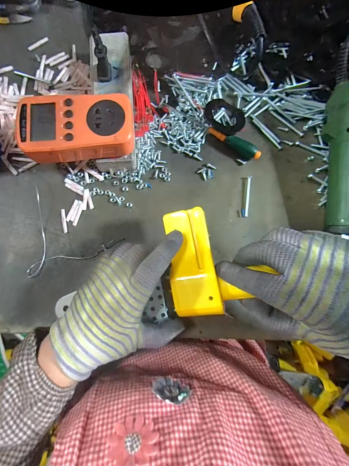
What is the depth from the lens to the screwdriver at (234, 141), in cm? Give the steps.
Edges: (211, 127), (253, 159)
True size across the line of sight ≈ 7.3 cm
Size in the image = √((253 - 211)² + (159 - 127)²) = 53 px
Focal length ≈ 200 px
Depth = focal length · true size / size in the image = 200 · 7.3 / 53 = 27.5 cm
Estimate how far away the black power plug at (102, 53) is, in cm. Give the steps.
Edges: (95, 26), (103, 82)
True size across the line of sight ≈ 6.6 cm
Size in the image = √((103 - 95)² + (82 - 26)²) = 57 px
Depth = focal length · true size / size in the image = 200 · 6.6 / 57 = 23.2 cm
